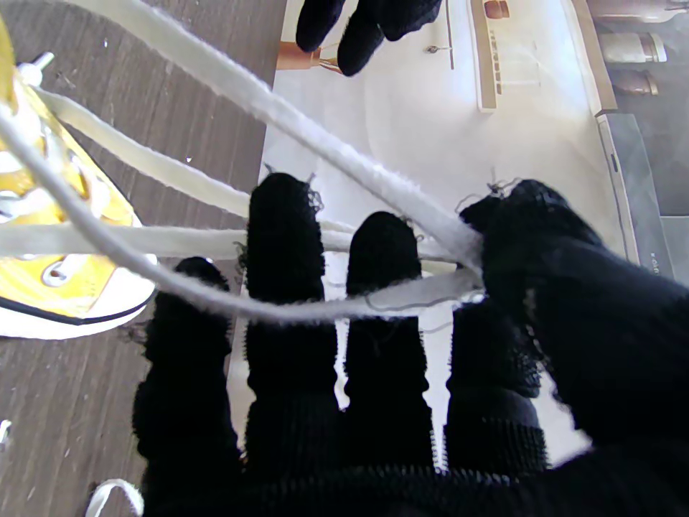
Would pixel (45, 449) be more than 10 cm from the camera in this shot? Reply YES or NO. YES
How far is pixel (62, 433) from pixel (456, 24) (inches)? 32 in
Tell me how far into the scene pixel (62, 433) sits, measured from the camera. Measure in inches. 9 in
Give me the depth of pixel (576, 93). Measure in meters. 0.67 m
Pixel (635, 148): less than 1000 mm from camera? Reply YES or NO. YES
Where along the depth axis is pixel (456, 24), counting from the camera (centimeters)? 72 cm
